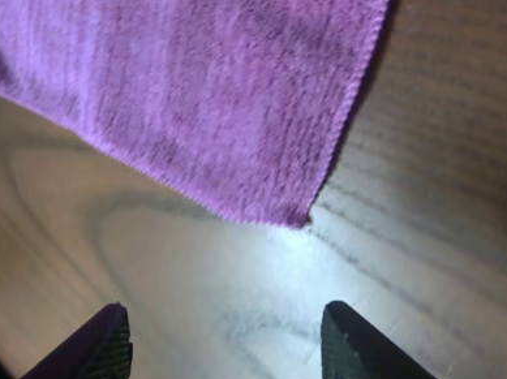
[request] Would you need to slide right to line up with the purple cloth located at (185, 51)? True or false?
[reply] False
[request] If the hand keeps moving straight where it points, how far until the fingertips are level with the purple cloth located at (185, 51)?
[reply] Approx. 99 millimeters.
